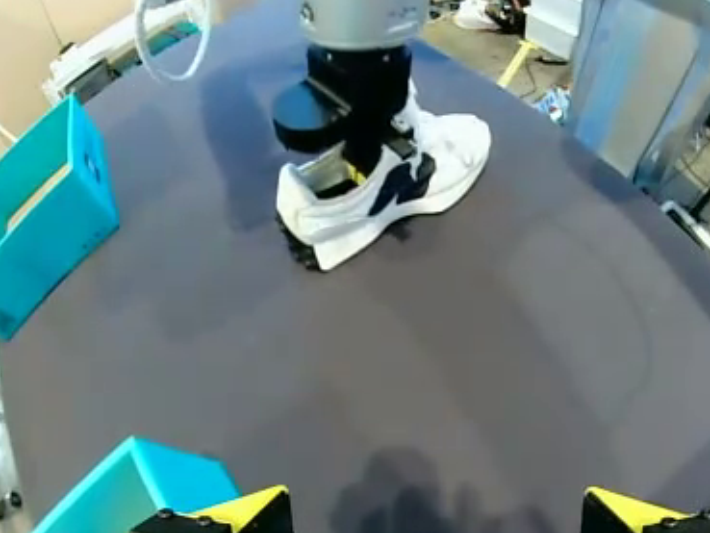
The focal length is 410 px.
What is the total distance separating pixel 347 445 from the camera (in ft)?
1.17

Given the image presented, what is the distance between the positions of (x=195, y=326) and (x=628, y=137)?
3.017 ft

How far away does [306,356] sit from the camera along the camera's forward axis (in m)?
0.41

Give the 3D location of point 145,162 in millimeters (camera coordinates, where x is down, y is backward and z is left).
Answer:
(-199, -653, 384)

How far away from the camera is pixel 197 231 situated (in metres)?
0.53

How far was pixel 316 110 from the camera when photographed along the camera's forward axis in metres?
0.31

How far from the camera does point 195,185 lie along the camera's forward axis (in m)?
0.59

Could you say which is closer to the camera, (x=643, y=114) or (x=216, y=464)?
(x=216, y=464)

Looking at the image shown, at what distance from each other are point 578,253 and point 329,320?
0.30m

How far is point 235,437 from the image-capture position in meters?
0.38

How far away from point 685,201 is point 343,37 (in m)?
1.82

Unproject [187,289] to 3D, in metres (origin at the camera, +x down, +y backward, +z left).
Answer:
(0.021, -0.485, 0.212)

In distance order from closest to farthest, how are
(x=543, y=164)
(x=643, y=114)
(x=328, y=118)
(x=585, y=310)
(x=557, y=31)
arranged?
1. (x=328, y=118)
2. (x=585, y=310)
3. (x=543, y=164)
4. (x=643, y=114)
5. (x=557, y=31)

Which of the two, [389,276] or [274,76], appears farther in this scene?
[274,76]

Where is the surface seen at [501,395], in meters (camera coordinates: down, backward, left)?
(0.124, -0.360, -0.140)

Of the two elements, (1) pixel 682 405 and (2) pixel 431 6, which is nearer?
(1) pixel 682 405

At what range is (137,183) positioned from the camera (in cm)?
62.4

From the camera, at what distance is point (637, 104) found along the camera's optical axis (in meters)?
0.66

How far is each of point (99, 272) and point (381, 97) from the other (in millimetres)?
482

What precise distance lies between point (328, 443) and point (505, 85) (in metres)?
2.07

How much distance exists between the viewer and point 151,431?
39.3cm

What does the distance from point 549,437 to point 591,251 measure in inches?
9.35

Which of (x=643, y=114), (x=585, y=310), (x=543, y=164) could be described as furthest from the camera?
(x=643, y=114)
